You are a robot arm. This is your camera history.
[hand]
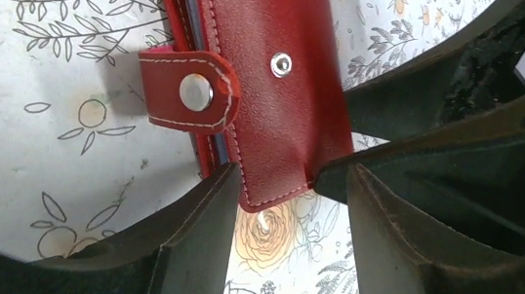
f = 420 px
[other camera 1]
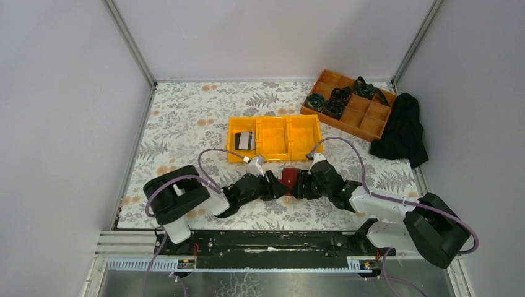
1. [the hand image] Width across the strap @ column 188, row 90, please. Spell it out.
two centimetres
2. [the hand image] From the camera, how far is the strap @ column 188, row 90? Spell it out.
eleven centimetres
